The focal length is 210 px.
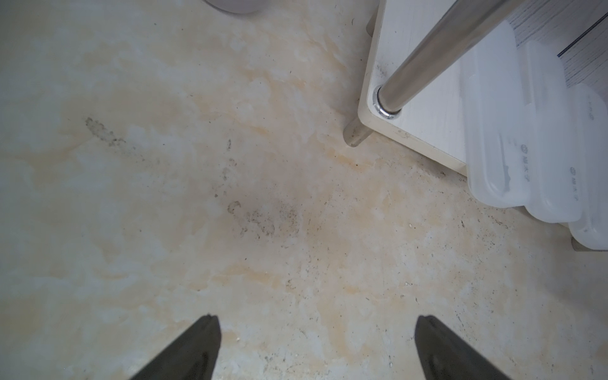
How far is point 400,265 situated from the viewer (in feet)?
0.774

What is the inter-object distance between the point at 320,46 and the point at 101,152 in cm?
24.0

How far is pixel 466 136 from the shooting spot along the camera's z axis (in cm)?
22.1

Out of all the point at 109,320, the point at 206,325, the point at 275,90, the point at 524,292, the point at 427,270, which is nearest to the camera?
the point at 206,325

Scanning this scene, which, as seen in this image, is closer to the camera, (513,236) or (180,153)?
(180,153)

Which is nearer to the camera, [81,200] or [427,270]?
[81,200]

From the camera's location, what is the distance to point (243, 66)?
0.218 meters

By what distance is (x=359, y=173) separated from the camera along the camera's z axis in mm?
243

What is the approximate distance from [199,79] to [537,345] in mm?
526

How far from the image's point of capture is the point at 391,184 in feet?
0.837

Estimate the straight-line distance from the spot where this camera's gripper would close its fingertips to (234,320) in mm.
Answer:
113

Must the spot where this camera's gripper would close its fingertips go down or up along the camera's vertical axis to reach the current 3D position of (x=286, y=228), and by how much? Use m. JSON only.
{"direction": "up", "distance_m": 0.026}

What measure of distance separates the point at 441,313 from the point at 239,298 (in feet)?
0.739

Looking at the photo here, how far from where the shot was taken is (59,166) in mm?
157

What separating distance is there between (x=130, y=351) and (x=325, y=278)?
0.157 meters

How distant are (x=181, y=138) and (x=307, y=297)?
0.578 ft

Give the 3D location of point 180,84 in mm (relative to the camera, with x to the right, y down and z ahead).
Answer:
(-120, -100, 194)

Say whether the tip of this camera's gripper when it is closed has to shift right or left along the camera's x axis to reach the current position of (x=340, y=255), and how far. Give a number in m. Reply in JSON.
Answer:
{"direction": "right", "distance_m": 0.029}

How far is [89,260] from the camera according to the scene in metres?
0.153

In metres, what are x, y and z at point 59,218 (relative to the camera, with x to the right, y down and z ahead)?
(-0.181, 0.011, 0.152)

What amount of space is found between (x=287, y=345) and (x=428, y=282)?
17.1cm

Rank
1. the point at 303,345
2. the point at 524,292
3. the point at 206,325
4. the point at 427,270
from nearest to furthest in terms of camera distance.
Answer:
1. the point at 206,325
2. the point at 303,345
3. the point at 427,270
4. the point at 524,292

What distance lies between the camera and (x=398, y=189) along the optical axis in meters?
0.257

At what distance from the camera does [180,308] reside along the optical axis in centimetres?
16.7

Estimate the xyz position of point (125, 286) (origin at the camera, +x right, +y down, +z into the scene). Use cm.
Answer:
(-13.8, 5.9, 15.8)

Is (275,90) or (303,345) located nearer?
(303,345)

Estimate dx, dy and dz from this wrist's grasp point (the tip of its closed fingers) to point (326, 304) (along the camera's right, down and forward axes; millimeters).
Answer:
(15, 41, 108)
